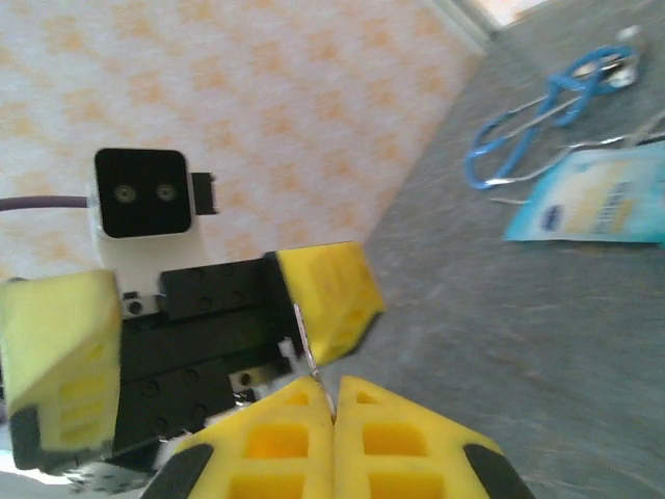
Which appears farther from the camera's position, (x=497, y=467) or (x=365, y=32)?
(x=365, y=32)

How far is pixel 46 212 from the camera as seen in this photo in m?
0.605

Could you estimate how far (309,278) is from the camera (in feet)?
0.577

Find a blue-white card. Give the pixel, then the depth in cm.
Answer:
(597, 208), 29.9 cm

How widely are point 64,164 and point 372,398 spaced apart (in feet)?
2.234

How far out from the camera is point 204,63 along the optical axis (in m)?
0.618

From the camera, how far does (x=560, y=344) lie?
0.941 feet

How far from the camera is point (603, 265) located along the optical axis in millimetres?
289

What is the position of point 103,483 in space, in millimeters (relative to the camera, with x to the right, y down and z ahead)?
(-140, 142, 241)

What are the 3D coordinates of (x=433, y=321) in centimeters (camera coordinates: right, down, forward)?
(10.0, 7.8, 41.7)

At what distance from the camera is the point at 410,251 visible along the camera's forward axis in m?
0.527

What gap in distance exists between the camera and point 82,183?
0.612 m

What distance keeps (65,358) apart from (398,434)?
8.0 centimetres

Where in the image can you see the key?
(300, 324)

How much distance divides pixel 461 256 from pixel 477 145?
0.140m

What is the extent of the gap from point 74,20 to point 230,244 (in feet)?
1.270

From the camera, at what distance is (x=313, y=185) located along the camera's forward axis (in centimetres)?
70.3

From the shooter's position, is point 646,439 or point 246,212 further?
point 246,212

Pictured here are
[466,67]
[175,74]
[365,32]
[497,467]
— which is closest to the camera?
[497,467]
